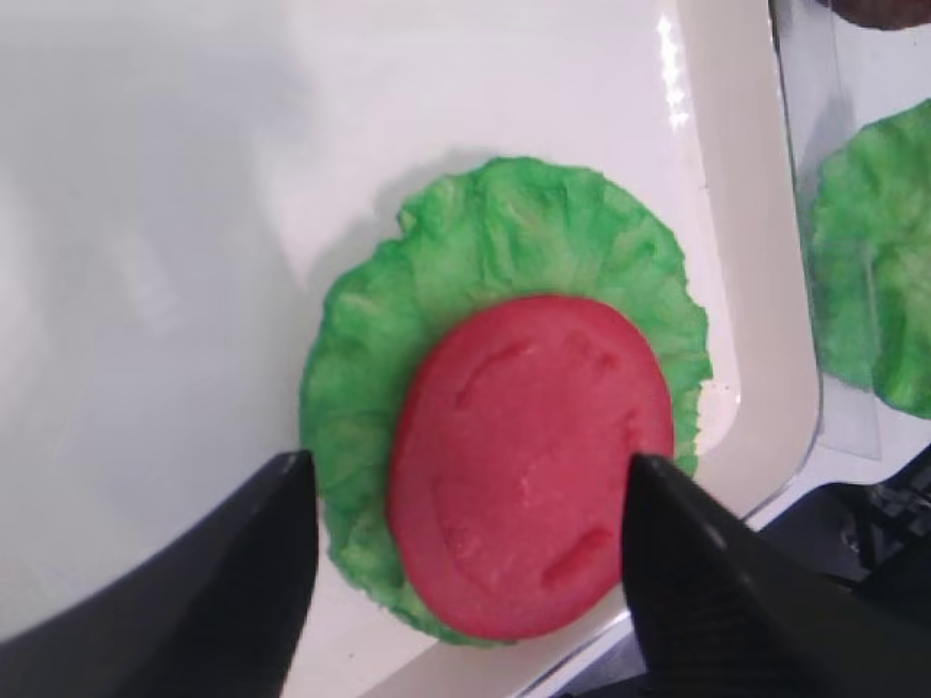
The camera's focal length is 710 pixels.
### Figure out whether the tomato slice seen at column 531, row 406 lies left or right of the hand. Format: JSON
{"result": "right"}

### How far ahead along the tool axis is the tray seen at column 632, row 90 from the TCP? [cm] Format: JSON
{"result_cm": 10.9}

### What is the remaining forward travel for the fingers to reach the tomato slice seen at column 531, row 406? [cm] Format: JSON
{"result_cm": 3.3}

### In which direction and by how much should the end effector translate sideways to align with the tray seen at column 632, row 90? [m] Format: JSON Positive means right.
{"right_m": 0.047}

